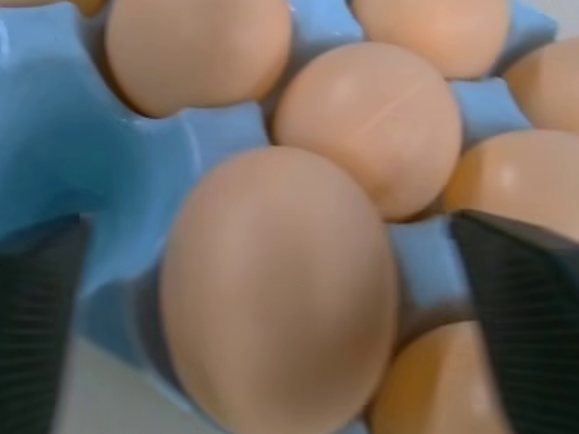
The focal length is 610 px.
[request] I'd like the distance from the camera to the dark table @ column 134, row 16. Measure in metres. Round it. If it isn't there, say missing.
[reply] missing
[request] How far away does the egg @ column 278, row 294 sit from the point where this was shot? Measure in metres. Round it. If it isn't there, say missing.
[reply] 0.10
